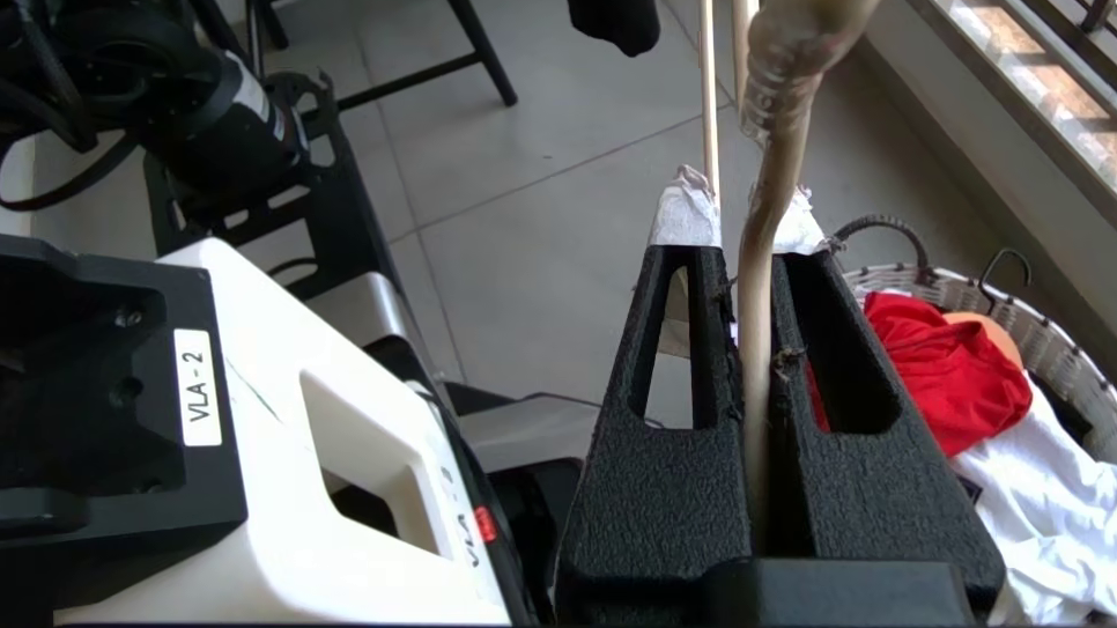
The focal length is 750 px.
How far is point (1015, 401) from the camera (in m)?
0.674
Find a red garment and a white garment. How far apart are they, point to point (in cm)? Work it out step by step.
Red garment: pixel (964, 379), depth ≈ 68.1 cm
White garment: pixel (1077, 516), depth ≈ 62.2 cm
Difference across the image ≈ 12.6 cm
Depth difference = 68.1 - 62.2 = 5.9 cm
Total distance = √(difference across the image² + depth difference²) = √(12.6² + 5.9²) = 13.9 cm
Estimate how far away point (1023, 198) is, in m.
1.044
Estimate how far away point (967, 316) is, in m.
0.744
